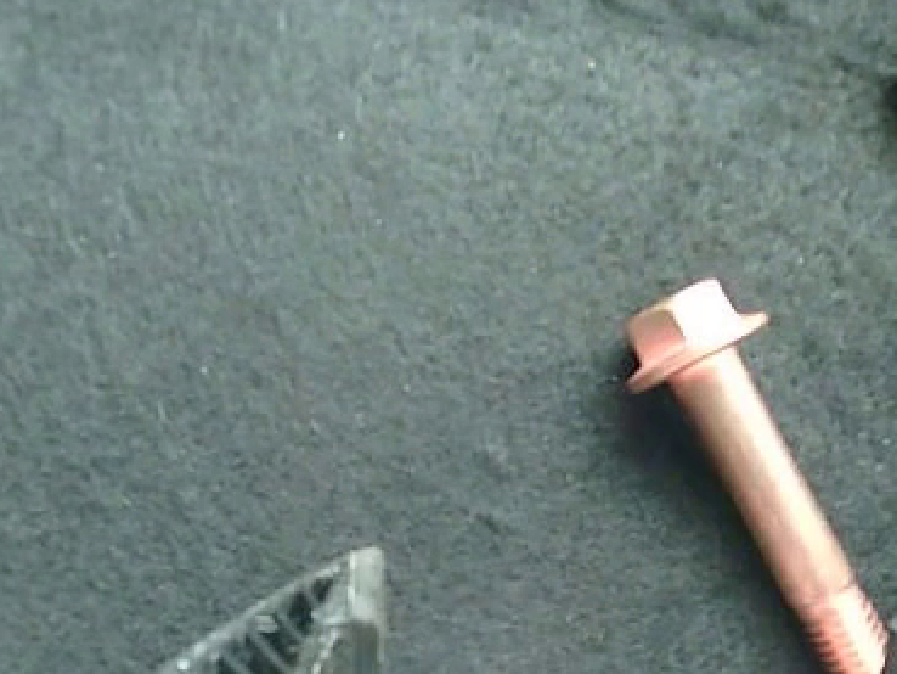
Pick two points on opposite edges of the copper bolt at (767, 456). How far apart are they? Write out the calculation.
Physical size ≈ 5.3 cm
Edges: (661, 300), (876, 615)
Size in the image = √((876 − 661)² + (615 − 300)²) = 381 px
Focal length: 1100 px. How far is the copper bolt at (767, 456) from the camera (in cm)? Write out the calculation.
Depth = focal length × physical size / size in the image = 1100 × 5.3 / 381 = 15.3 cm
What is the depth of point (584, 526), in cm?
15.7
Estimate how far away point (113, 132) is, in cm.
16.1
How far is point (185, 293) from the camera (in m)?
0.157
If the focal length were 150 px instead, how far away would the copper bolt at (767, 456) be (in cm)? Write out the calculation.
Depth = focal length × physical size / size in the image = 150 × 5.3 / 381 = 2.1 cm
